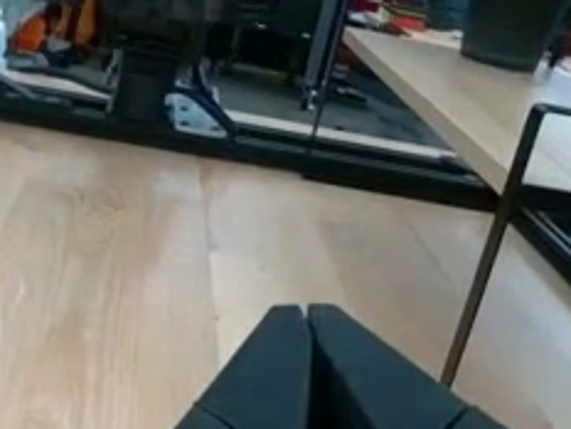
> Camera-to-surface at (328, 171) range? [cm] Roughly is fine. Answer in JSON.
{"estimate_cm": 76}
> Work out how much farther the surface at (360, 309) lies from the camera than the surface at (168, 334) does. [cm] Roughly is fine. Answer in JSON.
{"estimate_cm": 9}
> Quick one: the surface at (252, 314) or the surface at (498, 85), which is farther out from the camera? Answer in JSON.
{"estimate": "surface at (498, 85)"}
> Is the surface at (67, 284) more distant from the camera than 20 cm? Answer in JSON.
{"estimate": true}
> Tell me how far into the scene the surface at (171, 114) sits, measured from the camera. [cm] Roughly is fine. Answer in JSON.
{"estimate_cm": 75}
